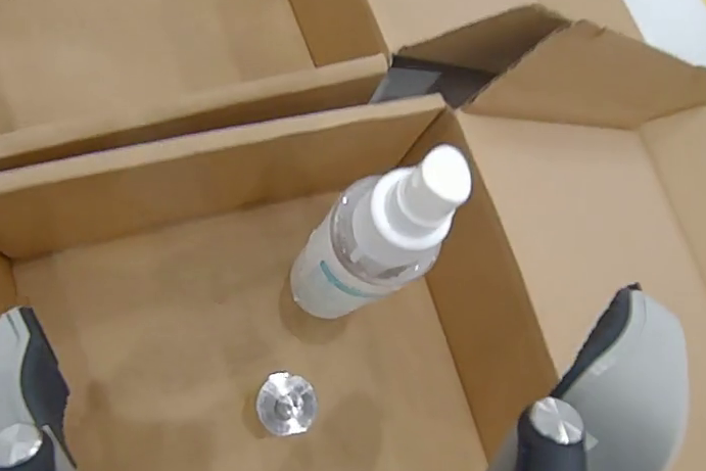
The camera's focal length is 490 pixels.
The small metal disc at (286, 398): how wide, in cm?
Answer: 3.0 centimeters
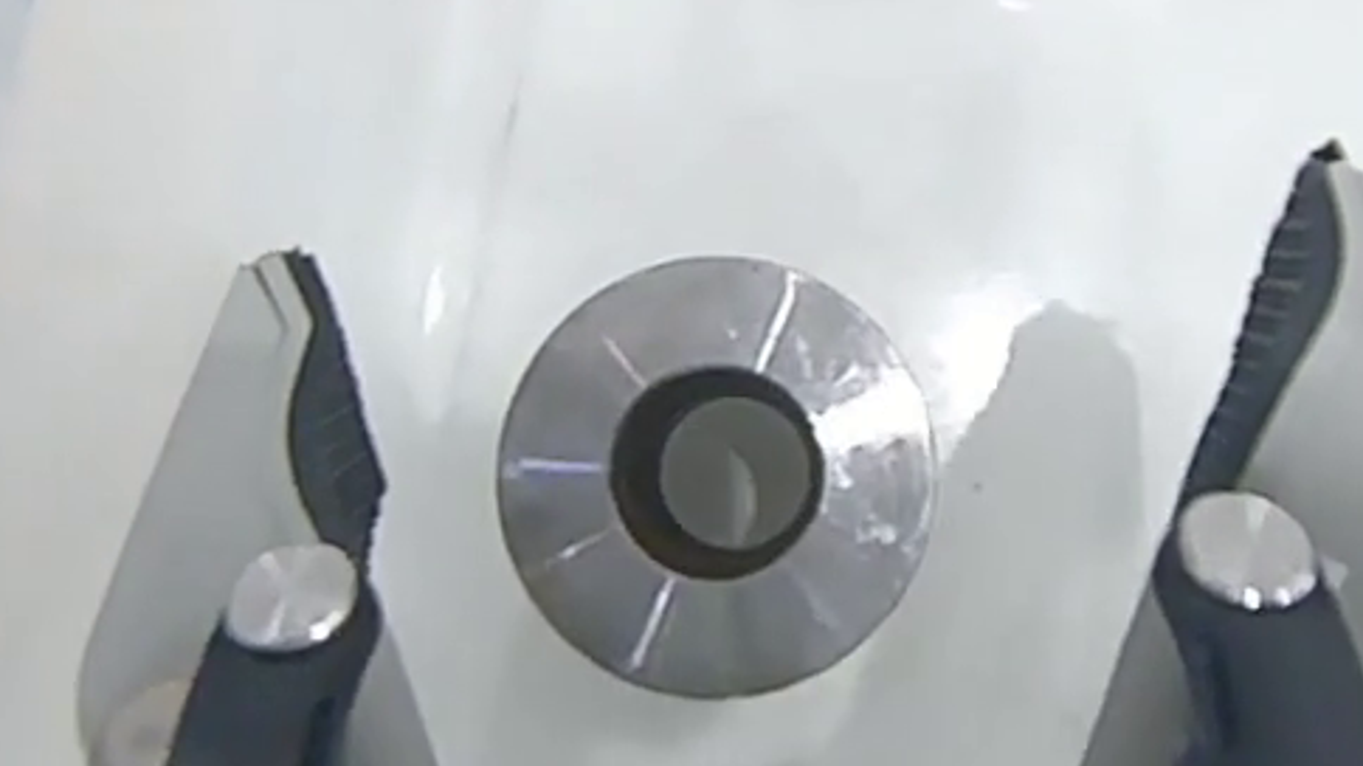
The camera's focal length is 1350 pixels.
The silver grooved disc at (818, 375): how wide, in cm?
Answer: 3.7 centimeters
